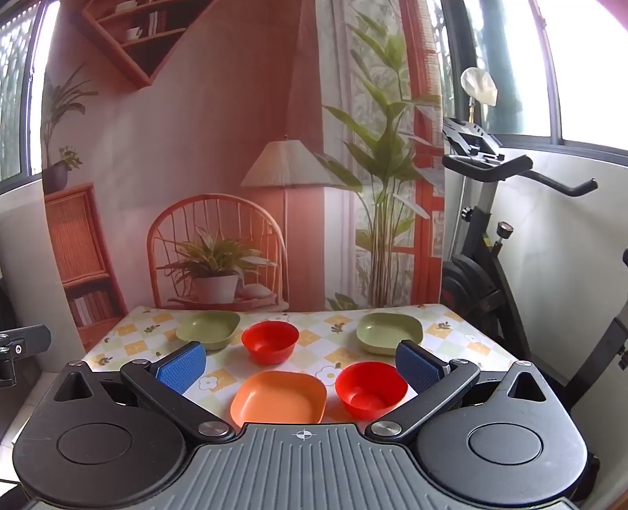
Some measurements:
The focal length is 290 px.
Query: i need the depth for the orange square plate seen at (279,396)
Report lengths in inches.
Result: approx. 19 in
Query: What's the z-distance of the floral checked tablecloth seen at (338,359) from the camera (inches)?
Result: approx. 23 in
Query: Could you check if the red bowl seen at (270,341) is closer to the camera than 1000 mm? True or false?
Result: true
